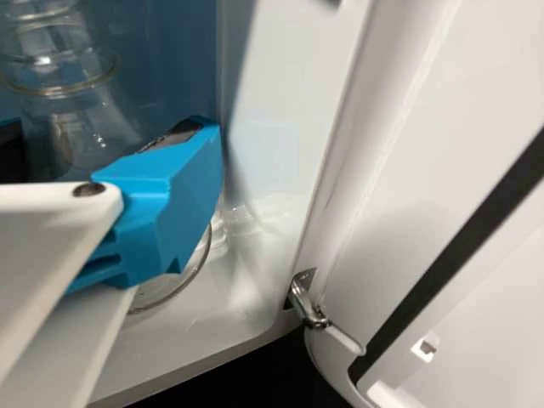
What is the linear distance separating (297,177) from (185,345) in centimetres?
11.2

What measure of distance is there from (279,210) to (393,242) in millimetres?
47

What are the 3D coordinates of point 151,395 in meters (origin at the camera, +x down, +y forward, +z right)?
(0.100, 0.195, -0.061)

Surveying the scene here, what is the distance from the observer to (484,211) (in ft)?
0.294

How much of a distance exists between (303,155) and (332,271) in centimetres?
5.3

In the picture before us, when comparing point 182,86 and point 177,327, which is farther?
point 182,86

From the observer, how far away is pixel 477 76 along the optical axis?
0.077m

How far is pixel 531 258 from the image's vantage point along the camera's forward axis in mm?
93

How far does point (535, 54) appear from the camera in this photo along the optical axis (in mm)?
69

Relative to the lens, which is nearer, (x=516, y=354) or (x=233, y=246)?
(x=516, y=354)

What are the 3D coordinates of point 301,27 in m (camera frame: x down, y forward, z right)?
(-0.047, 0.098, 0.009)

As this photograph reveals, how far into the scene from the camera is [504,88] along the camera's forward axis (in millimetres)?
75

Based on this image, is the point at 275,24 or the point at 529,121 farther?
the point at 275,24

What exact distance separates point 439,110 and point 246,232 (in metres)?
0.121

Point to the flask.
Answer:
(68, 102)

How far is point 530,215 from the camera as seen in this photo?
8.4cm

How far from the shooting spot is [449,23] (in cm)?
7.6

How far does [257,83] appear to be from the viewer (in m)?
0.131
